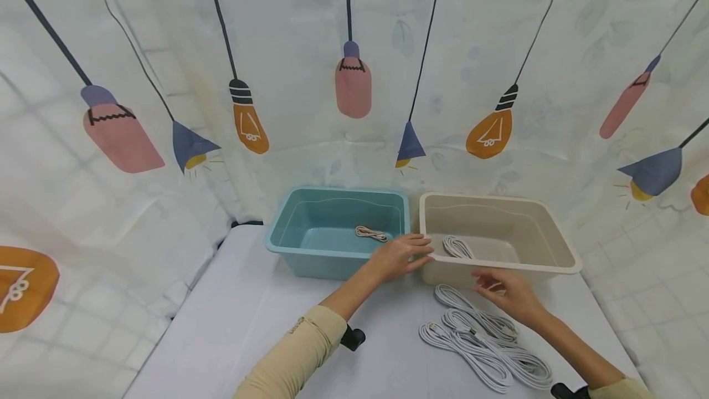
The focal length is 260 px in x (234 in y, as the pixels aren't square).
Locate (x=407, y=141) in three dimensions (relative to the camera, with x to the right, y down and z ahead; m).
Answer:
(0.092, -0.140, 0.554)

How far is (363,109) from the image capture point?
0.550 metres

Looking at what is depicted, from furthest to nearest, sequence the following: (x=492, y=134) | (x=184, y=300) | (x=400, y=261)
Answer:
(x=184, y=300)
(x=492, y=134)
(x=400, y=261)

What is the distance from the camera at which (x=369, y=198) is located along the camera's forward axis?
692 millimetres

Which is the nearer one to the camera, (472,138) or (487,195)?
(472,138)

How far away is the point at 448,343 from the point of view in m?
0.548

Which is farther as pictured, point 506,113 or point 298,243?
point 298,243

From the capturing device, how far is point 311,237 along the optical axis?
77.8 cm

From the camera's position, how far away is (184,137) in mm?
575

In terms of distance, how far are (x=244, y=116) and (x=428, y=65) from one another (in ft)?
1.249

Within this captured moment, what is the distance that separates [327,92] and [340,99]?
0.041 meters

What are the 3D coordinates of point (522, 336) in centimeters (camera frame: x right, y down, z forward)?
(34.3, 33.2, 56.0)

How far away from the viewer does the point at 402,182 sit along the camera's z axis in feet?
2.198

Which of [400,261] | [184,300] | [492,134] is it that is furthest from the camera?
[184,300]

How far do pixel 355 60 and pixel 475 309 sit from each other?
64.5 centimetres

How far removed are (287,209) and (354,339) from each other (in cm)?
36.9

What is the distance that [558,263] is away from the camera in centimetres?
57.8

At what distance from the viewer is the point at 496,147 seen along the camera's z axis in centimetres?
57.1

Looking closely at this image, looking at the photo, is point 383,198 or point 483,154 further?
point 383,198

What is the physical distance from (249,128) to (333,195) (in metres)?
0.270

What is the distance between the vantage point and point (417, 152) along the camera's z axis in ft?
1.939

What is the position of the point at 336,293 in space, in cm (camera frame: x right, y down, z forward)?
(-4.8, 17.7, 43.3)

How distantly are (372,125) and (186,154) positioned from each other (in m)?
0.436
